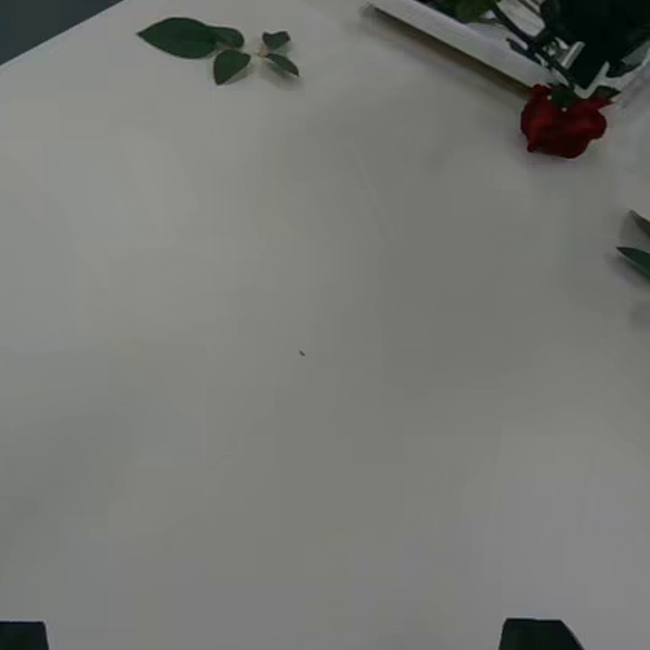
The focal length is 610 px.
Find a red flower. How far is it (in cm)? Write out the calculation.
Location: (542, 123)
Edge pixels: (523, 115), (604, 132)
Span in the image = √((604 - 523)² + (132 - 115)²) = 83 px
Physical span ≈ 8.3 cm
Depth = focal length × physical span / span in the image = 610 × 8.3 / 83 = 61.0 cm
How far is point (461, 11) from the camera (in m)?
0.73
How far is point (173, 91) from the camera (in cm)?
55.2
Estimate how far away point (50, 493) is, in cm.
33.8
